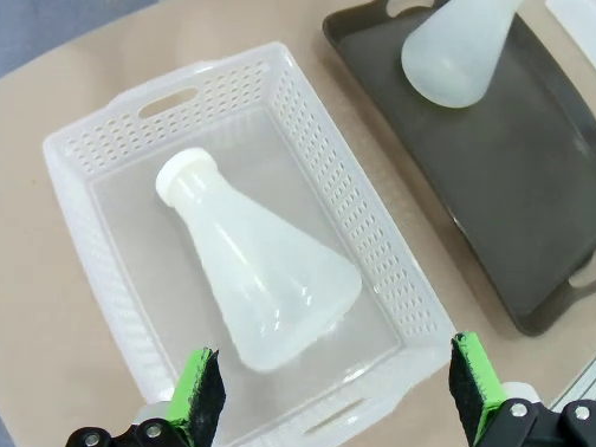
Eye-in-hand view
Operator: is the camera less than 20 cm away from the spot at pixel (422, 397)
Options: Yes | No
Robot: No
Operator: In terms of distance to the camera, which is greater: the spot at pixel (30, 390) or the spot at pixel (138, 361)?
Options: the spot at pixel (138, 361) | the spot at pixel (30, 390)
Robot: the spot at pixel (30, 390)
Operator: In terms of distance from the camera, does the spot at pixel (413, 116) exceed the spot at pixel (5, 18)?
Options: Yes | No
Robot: No
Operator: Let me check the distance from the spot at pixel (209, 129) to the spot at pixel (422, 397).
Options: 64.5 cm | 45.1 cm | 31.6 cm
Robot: 31.6 cm
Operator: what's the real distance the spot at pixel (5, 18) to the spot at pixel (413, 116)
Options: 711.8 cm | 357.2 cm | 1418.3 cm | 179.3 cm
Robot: 179.3 cm
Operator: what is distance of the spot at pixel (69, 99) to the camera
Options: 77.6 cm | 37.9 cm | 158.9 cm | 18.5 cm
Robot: 37.9 cm
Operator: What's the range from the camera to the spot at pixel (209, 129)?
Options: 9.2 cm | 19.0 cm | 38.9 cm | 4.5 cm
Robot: 38.9 cm
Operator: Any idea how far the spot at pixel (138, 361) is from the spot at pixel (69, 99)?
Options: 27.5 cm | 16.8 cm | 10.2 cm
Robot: 27.5 cm
